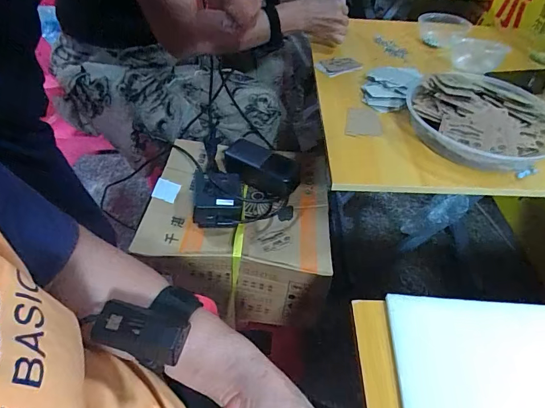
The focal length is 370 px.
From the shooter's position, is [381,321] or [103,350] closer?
[103,350]

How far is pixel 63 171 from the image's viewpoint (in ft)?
1.556

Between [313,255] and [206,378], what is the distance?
28.0 cm

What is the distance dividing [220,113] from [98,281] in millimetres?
612

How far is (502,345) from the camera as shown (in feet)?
1.233

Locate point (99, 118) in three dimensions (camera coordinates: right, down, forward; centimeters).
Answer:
(-37.3, -18.9, 81.2)

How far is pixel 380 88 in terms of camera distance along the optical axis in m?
0.703

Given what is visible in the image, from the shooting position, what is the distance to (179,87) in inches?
34.61

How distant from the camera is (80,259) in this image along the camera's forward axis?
36.6 centimetres

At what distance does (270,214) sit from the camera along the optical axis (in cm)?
66.0

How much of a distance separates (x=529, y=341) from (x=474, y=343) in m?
0.055

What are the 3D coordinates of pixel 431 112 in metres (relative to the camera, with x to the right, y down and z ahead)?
(0.254, -0.147, 0.574)

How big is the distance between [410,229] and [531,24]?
2.659 ft

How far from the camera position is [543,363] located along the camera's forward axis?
0.366m

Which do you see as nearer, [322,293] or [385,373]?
[385,373]

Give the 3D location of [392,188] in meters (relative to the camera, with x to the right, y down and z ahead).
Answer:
(0.168, -0.022, 0.511)

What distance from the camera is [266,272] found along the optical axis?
0.579 meters

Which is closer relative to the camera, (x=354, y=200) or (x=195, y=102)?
(x=195, y=102)

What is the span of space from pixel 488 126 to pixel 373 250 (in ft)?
2.104

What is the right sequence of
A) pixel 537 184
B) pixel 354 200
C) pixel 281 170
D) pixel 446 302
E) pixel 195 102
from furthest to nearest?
pixel 354 200 > pixel 195 102 > pixel 281 170 > pixel 537 184 > pixel 446 302

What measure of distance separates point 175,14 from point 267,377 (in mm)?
646

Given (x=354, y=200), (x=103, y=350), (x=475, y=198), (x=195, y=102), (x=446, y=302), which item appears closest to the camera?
(x=103, y=350)

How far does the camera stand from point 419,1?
1881 millimetres
